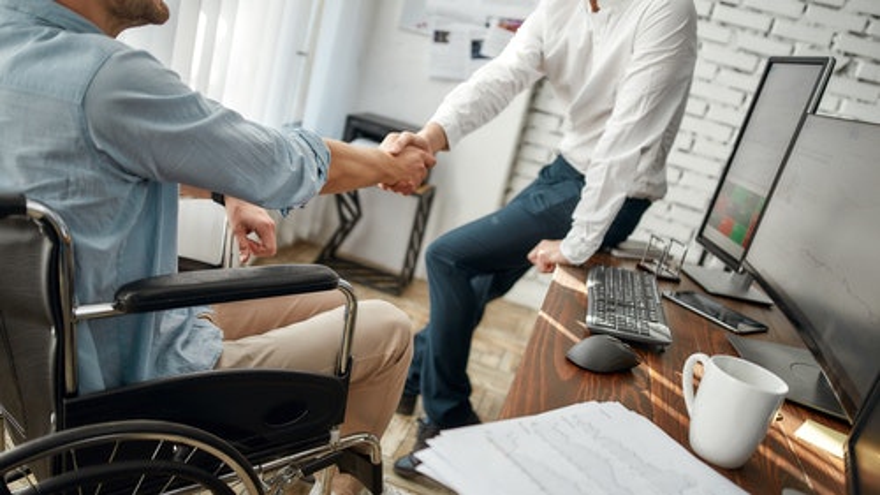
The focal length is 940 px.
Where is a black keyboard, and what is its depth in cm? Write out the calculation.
Pixel: (625, 305)
Endpoints: (586, 275), (671, 340)
Size in pixels = √((671 − 586)² + (340 − 275)²) = 107 px
Actual size ≈ 14.5 cm
Depth = focal length × actual size ÷ size in pixels = 940 × 14.5 ÷ 107 = 127.4 cm
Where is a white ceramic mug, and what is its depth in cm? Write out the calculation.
Pixel: (729, 407)
Endpoints: (726, 465), (733, 356)
Size in pixels = √((733 − 726)² + (465 − 356)²) = 109 px
Actual size ≈ 10.9 cm
Depth = focal length × actual size ÷ size in pixels = 940 × 10.9 ÷ 109 = 94.0 cm
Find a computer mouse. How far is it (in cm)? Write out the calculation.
Pixel: (602, 354)
Endpoints: (565, 353), (639, 358)
Size in pixels = √((639 − 565)² + (358 − 353)²) = 74 px
Actual size ≈ 8.6 cm
Depth = focal length × actual size ÷ size in pixels = 940 × 8.6 ÷ 74 = 109.2 cm
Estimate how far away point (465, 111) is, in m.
1.766
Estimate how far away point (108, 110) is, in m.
0.925
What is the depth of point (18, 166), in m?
0.935
